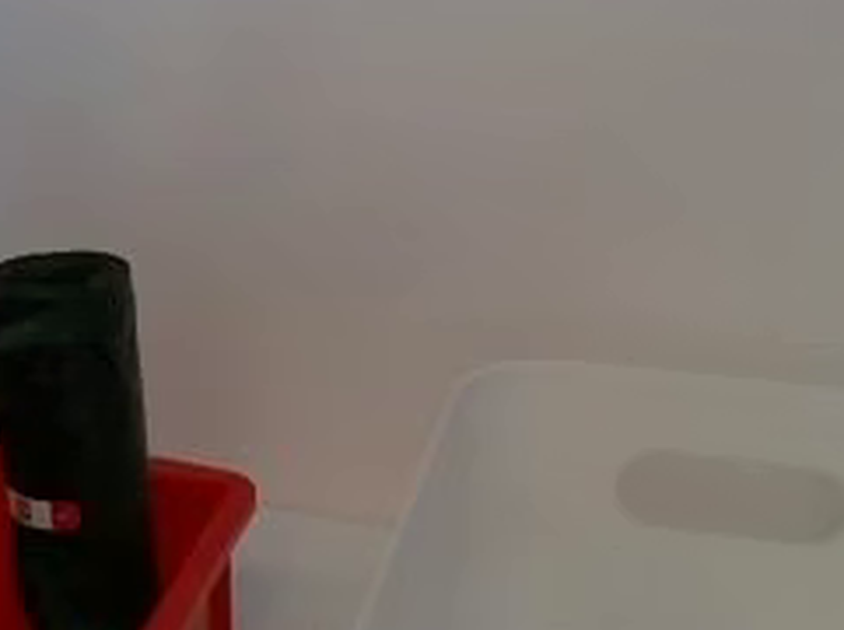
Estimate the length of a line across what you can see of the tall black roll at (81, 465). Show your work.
Physical size ≈ 4.2 cm
Edge pixels: (4, 473), (144, 460)
Size in the image = √((144 - 4)² + (473 - 460)²) = 141 px
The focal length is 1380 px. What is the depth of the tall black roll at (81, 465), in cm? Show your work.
Distance = focal length × physical size / size in the image = 1380 × 4.2 / 141 = 41.1 cm
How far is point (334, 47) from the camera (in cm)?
52.3
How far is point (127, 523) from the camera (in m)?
0.435
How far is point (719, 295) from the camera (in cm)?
52.1
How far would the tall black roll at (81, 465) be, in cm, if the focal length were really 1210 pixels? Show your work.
Distance = focal length × physical size / size in the image = 1210 × 4.2 / 141 = 36.0 cm
